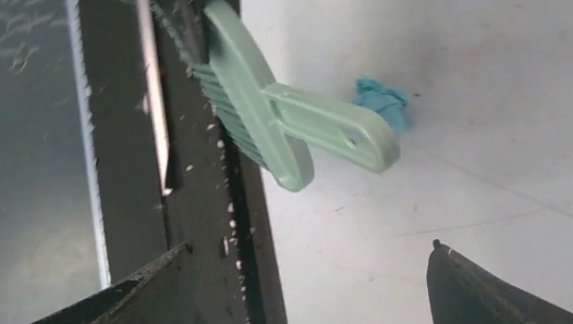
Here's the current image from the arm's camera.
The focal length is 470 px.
Query: Work out how far the spot at pixel x=243, y=71 is from the camera's viewpoint.
Result: 0.211 m
Query: how far is the spot at pixel x=428, y=112 from the spot at pixel x=255, y=224 in real life
Result: 0.163 m
Query: Can you tell me whether the spot at pixel x=158, y=87 or the spot at pixel x=428, y=112 is closer to the camera?
Result: The spot at pixel x=428, y=112
Query: Given the spot at pixel x=255, y=224 and the spot at pixel x=547, y=115, return the one farther from the camera.
Result: The spot at pixel x=255, y=224
Query: For this image, determine the depth of the spot at pixel x=170, y=197.
Result: 0.402 m
Query: i need the depth for the spot at pixel x=100, y=166
Result: 0.423 m
